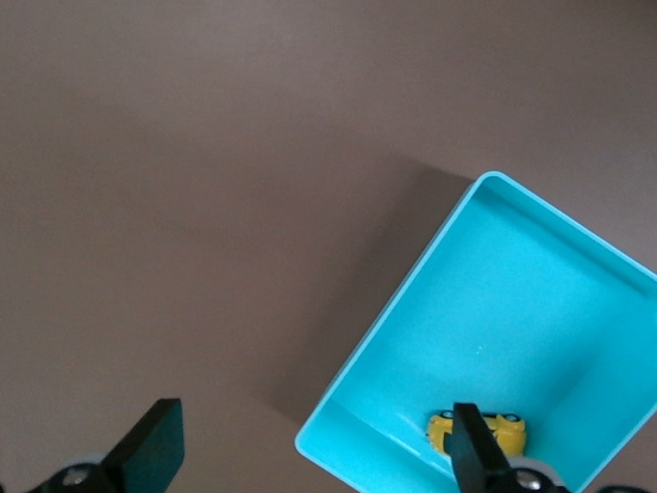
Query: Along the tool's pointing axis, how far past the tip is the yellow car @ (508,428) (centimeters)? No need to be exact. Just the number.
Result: 30
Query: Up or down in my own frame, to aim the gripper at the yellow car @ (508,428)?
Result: down
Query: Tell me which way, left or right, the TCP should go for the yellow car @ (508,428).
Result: right
